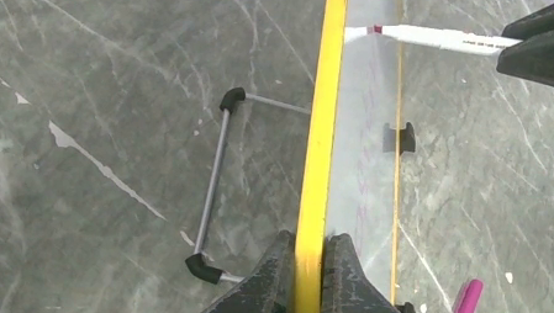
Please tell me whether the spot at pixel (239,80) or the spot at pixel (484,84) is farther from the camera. spot at pixel (484,84)
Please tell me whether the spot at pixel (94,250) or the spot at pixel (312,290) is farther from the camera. spot at pixel (94,250)
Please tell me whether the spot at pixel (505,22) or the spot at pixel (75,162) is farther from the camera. spot at pixel (505,22)
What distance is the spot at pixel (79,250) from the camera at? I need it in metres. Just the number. 0.342
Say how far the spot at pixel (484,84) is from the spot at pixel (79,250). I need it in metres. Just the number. 0.442
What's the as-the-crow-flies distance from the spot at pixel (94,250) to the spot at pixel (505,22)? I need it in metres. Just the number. 0.550
